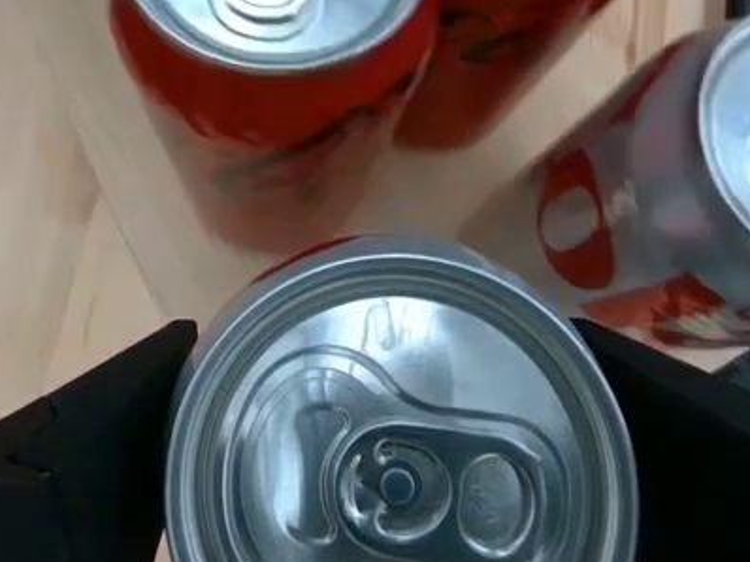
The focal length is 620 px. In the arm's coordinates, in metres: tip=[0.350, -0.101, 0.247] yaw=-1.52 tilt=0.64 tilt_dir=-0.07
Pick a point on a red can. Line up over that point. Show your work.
Red can: pixel (277, 25)
Where the gripper would land: (391, 342)
Gap right in the picture ≈ -0.021 m
Gap up in the picture ≈ 0.052 m
Picture right, in the arm's axes = (cos(yaw), sin(yaw)) = (cos(-1.52), sin(-1.52)) = (0.051, -0.999)
Picture up, in the arm's axes = (-sin(yaw), cos(yaw)) = (0.999, 0.051)
Move = gap right * picture right + gap up * picture up = -0.021 * (0.051, -0.999) + 0.052 * (0.999, 0.051) = (0.051, 0.024) m
Target = tip + move = (0.350, -0.101) + (0.051, 0.024) = (0.401, -0.077) m
Distance to move = sqrt(0.051^2 + 0.024^2) = 0.056 m
Lined up before the move (within 0.02 m)? 0.056 >= 0.02, so no
